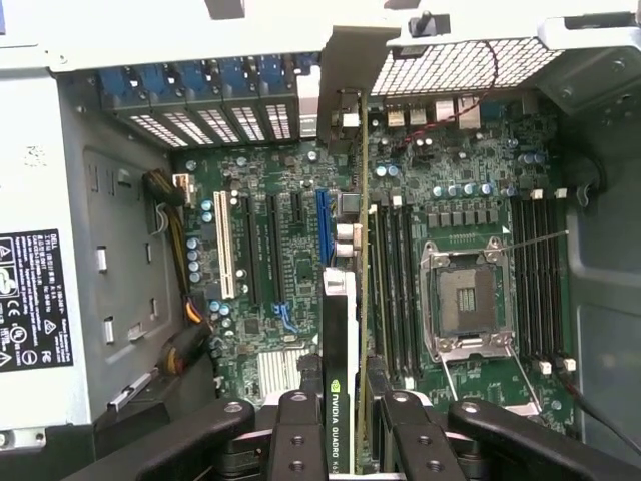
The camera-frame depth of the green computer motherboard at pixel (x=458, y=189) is 33.1 cm.
